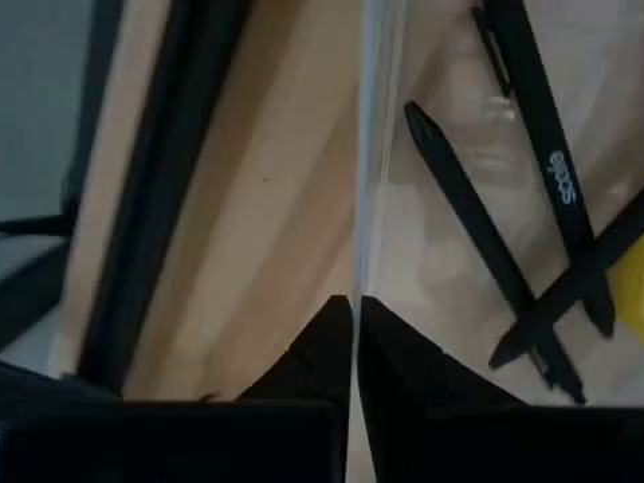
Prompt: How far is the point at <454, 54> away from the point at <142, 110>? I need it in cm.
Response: 10.4

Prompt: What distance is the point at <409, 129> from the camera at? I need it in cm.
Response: 15.2

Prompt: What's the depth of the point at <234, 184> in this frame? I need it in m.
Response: 0.169

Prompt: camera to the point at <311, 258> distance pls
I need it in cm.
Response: 17.9

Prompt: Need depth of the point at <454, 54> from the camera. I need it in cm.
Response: 14.2

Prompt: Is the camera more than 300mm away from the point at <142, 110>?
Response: No.

